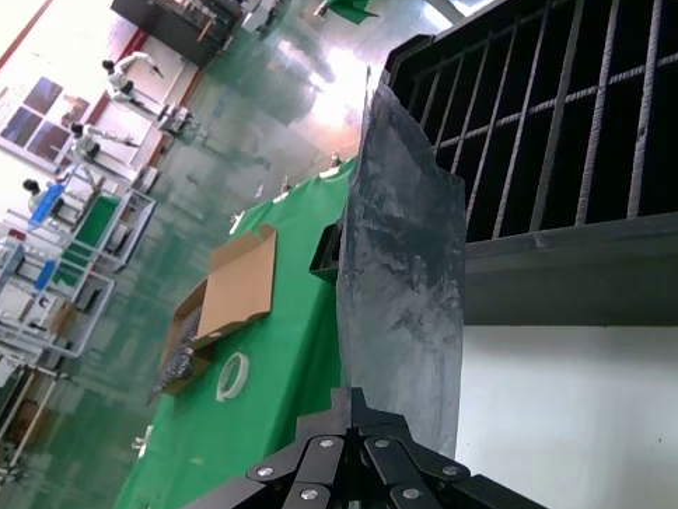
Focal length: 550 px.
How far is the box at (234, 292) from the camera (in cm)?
123.5
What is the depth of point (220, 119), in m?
6.247
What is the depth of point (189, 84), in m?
8.030
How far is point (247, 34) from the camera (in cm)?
728.1
